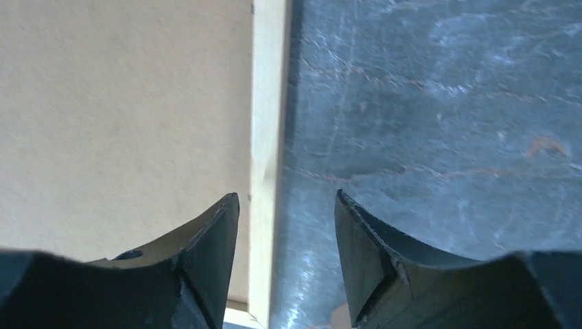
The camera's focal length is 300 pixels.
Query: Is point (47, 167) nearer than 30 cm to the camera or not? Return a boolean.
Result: True
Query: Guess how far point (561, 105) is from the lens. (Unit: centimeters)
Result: 14.2 cm.
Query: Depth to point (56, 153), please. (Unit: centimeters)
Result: 20.6 cm.
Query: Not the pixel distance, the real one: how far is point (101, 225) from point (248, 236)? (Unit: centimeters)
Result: 11.6 cm.
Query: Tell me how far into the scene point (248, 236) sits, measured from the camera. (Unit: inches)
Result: 7.8 in.
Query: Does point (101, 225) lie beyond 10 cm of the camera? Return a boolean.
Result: True
